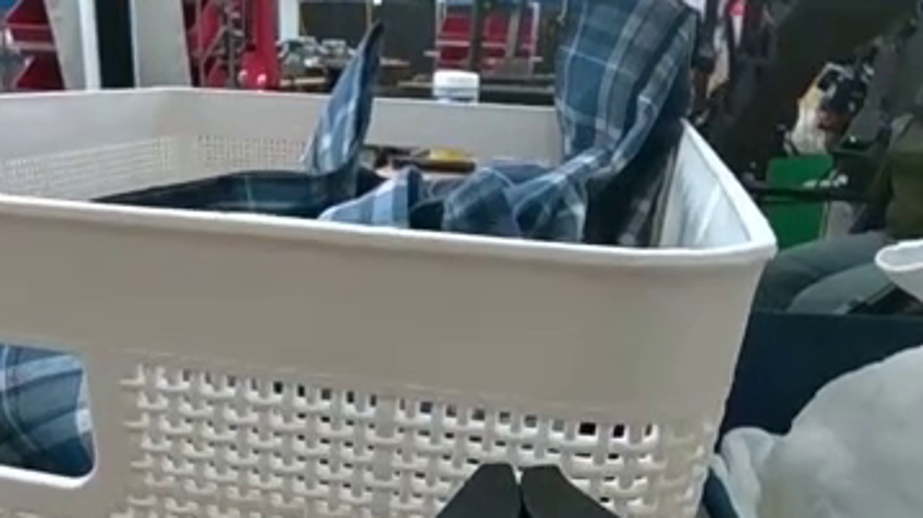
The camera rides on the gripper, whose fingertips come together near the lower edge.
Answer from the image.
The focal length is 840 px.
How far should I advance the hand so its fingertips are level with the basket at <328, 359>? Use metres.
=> About 0.033 m.
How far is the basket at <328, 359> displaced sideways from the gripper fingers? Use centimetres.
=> Left by 3.0 cm.
